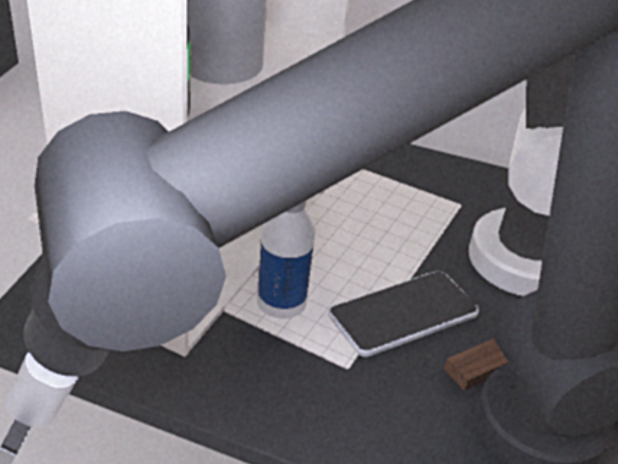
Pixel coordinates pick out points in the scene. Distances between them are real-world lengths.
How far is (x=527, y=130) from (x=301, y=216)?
0.257 m

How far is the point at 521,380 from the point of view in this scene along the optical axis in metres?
0.772

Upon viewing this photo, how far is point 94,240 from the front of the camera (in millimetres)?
393

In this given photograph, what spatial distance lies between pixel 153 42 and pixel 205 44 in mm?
201

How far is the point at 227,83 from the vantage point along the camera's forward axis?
0.872 m

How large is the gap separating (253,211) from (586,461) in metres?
0.488

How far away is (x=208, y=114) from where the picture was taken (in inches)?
17.82

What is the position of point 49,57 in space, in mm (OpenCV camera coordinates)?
(-225, -152, 709)

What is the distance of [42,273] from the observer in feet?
1.523

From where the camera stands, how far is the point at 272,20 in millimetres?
988

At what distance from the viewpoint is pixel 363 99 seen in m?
0.446

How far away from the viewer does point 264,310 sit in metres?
0.920

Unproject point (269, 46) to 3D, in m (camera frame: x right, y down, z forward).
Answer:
(-0.046, -0.207, 0.942)

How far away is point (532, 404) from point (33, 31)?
55.2 cm
